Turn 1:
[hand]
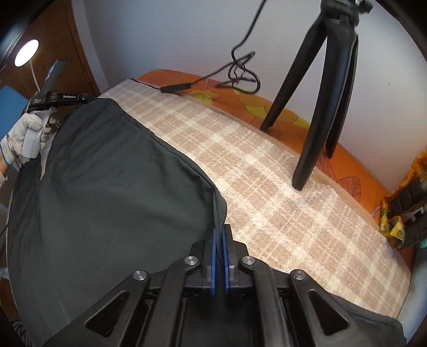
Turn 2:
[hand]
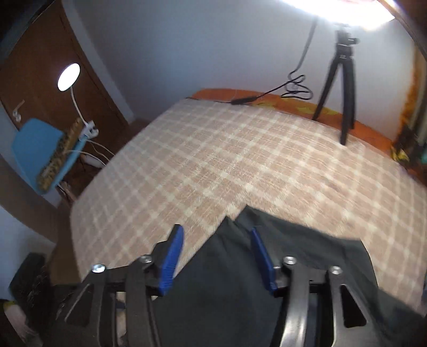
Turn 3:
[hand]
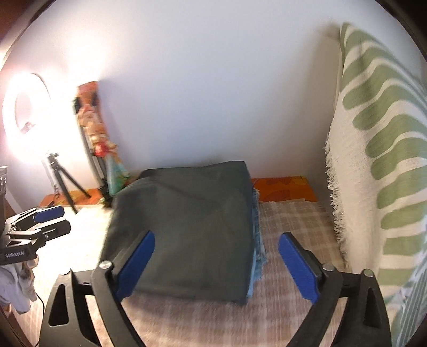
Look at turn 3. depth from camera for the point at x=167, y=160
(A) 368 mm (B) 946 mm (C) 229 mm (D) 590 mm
A
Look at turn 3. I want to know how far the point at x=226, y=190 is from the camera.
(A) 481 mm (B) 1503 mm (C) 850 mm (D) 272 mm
D
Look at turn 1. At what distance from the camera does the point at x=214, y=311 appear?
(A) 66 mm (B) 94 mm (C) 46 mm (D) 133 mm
B
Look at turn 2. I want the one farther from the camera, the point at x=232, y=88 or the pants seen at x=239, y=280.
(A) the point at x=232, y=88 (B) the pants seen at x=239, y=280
A
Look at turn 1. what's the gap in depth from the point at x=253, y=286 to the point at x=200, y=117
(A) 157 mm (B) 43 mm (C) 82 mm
A
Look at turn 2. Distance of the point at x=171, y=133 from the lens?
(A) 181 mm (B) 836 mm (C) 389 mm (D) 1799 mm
C
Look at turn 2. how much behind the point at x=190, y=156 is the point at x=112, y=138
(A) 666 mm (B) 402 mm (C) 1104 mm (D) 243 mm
C
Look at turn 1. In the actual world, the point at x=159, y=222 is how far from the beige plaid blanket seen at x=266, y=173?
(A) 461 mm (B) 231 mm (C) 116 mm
C
